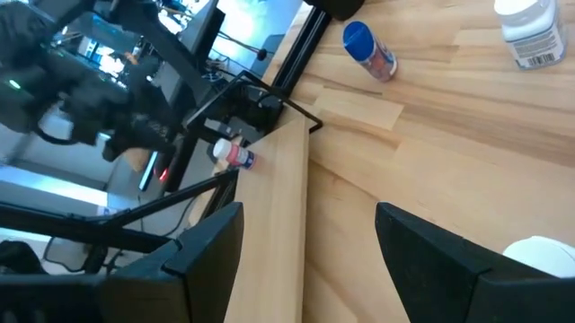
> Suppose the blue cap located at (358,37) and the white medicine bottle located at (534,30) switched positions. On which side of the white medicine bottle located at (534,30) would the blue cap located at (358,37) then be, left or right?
right
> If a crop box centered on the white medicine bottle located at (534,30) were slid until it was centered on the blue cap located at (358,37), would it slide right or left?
left
